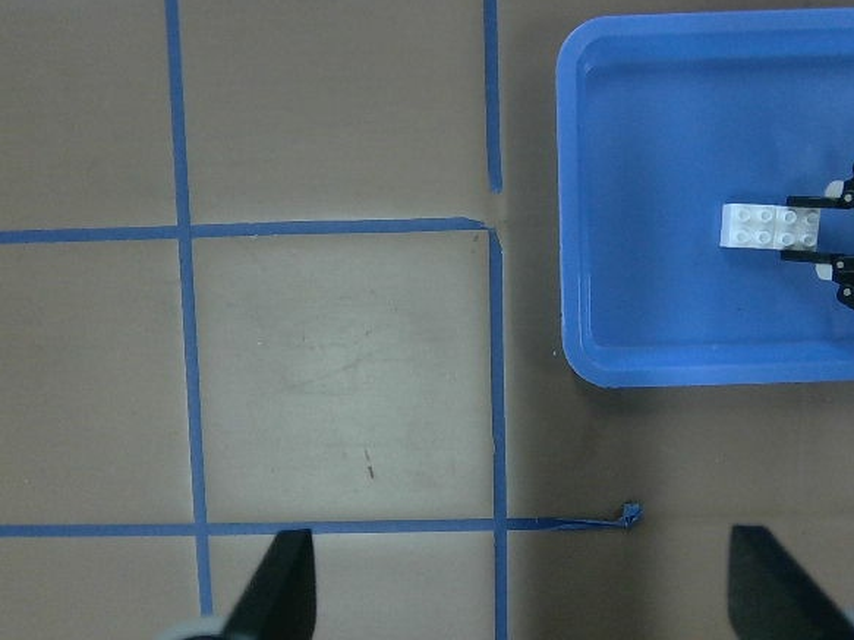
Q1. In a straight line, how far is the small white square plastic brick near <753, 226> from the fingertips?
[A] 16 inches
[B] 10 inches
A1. [A] 16 inches

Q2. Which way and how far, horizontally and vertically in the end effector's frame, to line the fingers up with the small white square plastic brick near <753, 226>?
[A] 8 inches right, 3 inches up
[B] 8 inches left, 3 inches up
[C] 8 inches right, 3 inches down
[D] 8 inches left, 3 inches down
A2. [A] 8 inches right, 3 inches up

